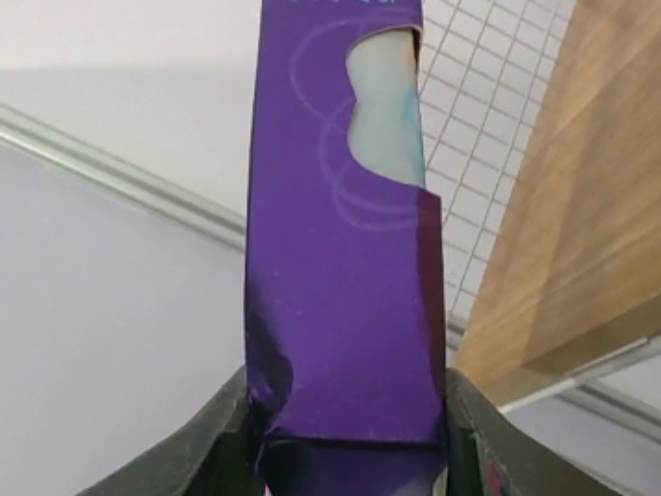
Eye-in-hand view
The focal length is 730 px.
From this vantage point, how far off is the point at 67,60 (centimetres)? Just the number.
63.8

distance camera the point at 173,378
(Unit: centimetres) Just the number.
72.6

the point at 634,400 further than 100cm from cam
(yes/no)
no

